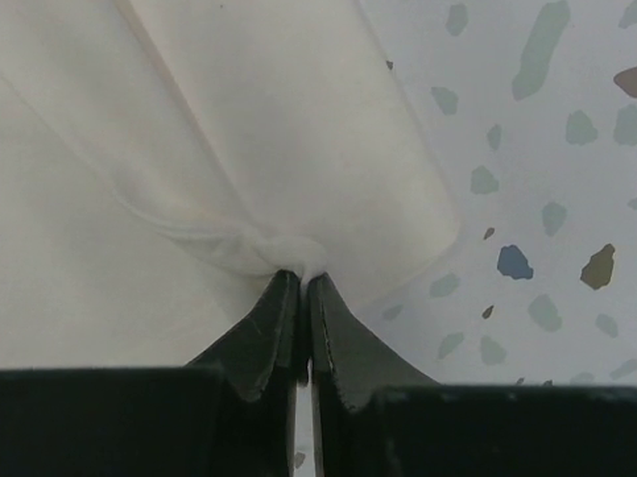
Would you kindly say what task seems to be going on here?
The gripper seems to be grasping a piece of pale fabric, perhaps to move or fold it.
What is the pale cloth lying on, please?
The pale cloth is lying on a light speckled surface.
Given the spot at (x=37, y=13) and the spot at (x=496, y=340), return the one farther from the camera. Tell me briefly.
the spot at (x=496, y=340)
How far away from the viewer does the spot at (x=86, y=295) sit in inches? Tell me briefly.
About 6.6 inches.
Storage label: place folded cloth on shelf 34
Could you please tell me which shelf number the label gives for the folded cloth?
Shelf 34
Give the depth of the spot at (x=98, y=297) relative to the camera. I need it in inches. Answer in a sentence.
That's 6.6 inches.
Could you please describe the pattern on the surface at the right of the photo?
Scattered irregular speckles, like terrazzo
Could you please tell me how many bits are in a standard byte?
Eight bits
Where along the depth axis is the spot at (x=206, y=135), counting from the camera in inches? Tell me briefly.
6.2 inches.
